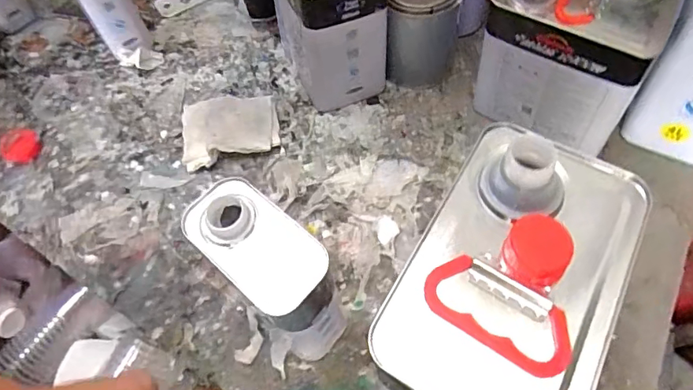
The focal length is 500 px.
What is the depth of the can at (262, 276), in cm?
43.4
